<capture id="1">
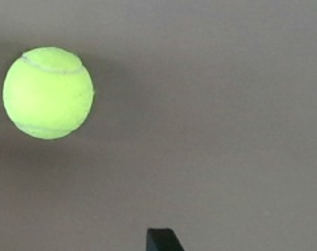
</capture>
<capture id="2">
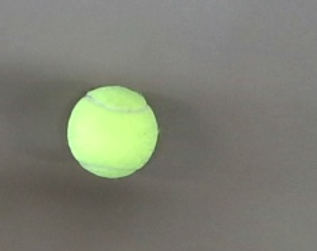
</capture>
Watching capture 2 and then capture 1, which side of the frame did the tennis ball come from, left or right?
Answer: right
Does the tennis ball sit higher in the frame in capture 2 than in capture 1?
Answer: no
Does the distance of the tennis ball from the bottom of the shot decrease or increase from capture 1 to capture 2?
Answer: decrease
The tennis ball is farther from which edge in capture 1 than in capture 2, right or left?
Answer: right
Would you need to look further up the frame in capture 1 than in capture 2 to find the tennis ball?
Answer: yes
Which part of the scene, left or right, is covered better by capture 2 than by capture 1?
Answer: left
